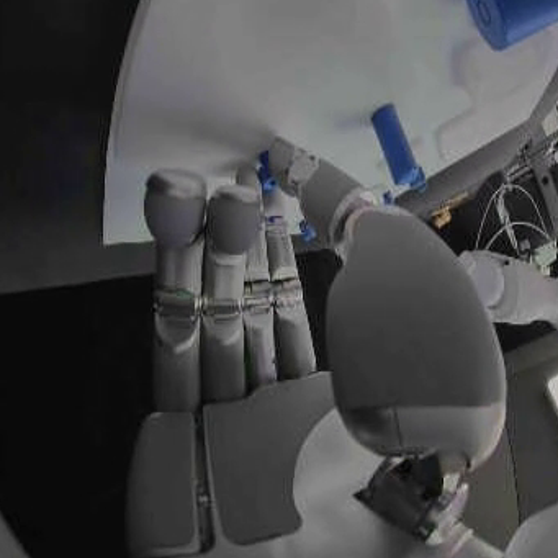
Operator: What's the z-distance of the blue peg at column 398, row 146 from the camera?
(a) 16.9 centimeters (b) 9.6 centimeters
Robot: b
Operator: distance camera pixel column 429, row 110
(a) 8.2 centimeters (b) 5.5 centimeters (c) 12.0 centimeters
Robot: c
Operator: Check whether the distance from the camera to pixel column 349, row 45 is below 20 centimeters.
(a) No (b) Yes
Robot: b
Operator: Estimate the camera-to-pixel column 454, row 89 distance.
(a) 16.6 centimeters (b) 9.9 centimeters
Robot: b
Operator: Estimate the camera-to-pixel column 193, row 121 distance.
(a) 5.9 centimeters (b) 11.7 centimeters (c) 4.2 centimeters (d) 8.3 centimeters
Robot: d
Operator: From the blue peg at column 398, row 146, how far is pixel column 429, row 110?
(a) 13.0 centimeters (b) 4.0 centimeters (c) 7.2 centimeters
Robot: c
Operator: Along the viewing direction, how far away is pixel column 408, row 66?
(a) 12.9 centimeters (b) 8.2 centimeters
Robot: b
